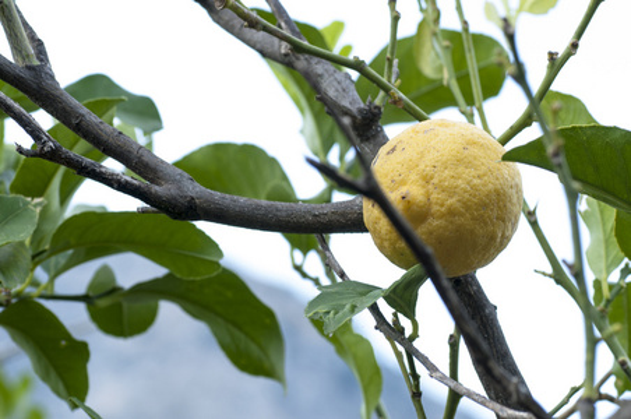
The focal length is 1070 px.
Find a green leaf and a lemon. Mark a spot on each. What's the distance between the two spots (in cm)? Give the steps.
Green leaf: pixel (138, 240), depth ≈ 62.3 cm
Lemon: pixel (446, 194), depth ≈ 44.1 cm
Difference across the image ≈ 15.9 cm
Depth difference = 62.3 - 44.1 = 18.2 cm
Distance = √(difference across the image² + depth difference²) = √(15.9² + 18.2²) = 24.2 cm
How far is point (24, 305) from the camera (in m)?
0.634
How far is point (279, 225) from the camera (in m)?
0.466
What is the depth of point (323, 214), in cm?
47.7
